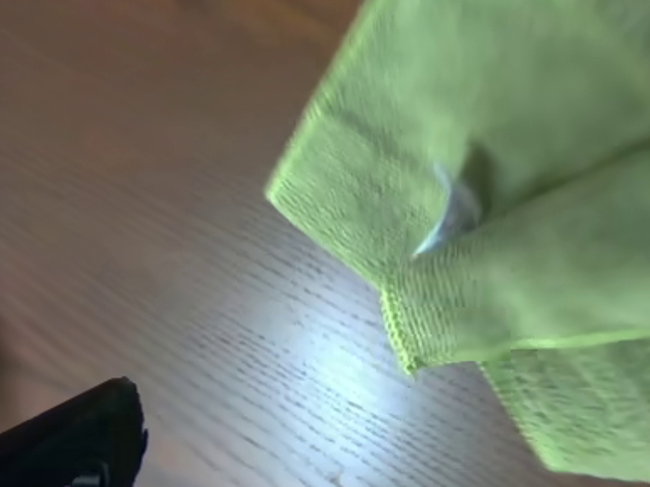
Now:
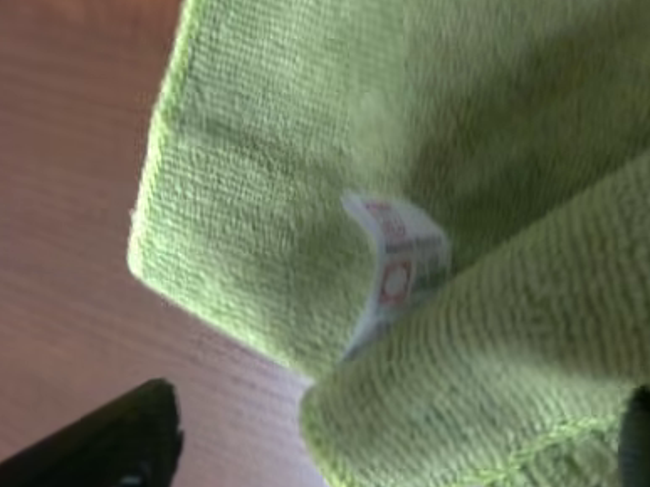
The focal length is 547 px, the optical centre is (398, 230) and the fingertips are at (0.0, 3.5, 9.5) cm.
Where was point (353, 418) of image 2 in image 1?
[416, 286]
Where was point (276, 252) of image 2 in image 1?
[369, 200]
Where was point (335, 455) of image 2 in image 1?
[397, 309]
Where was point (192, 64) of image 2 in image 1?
[339, 78]
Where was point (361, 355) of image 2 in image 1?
[428, 253]
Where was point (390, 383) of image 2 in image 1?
[443, 271]
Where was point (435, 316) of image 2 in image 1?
[476, 239]
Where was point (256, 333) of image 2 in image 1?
[344, 249]
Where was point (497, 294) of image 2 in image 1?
[512, 235]
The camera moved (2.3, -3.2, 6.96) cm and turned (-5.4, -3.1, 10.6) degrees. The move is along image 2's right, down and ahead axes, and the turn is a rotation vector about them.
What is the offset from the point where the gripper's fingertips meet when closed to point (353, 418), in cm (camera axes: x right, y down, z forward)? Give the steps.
Same point in image 1: (416, 286)
Lens distortion: small
Corrected for the turn = (416, 286) rotated by (5.4, 3.1, -10.6) degrees = (451, 228)
Disparity in y = 228 − 418 = -190 px
Pixels from centre = 228 − 230 = -2 px
Depth = (focal length × move down − pixels from centre × move ahead) ÷ disparity = (547 × (-3.2) − (-2) × 6.96) ÷ (-190) = (-1750.4 − (-13.92)) ÷ (-190) = -1736.48 ÷ (-190) = 9.1 cm
Right of the camera = (x − centre x) × depth ÷ focal length = (353 − 398) × 9.1 ÷ 547 = -0.7 cm
Down from the camera = (y − centre y) × depth ÷ focal length = (418 − 230) × 9.1 ÷ 547 = 3.1 cm
From the fingertips = (right, down, depth) − fingertips = (-0.7, 3.1, 9.1) − (0.0, 3.5, 9.5) = (-0.7, -0.4, -0.4) cm
Would the fingertips close on that exact spot? yes
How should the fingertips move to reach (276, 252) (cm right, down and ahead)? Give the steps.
Same point in image 1: (369, 200)
Lens distortion: small
Corrected for the turn = (369, 200) rotated by (5.4, 3.1, -10.6) degrees = (389, 151)
Disparity in x = 389 − 276 = 113 px
Pixels from centre = 389 − 398 = -9 px
Depth = (focal length × move right − pixels from centre × move ahead) ÷ disparity = (547 × 2.3 − (-9) × 6.96) ÷ 113 = (1258.1 − (-62.64)) ÷ 113 = 1320.74 ÷ 113 = 11.7 cm
Right of the camera = (x − centre x) × depth ÷ focal length = (276 − 398) × 11.7 ÷ 547 = -2.6 cm
Down from the camera = (y − centre y) × depth ÷ focal length = (252 − 230) × 11.7 ÷ 547 = 0.5 cm
From the fingertips = (right, down, depth) − fingertips = (-2.6, 0.5, 11.7) − (0.0, 3.5, 9.5) = (-2.6, -3.0, 2.2) cm
Would the fingertips close on that exact spot? no
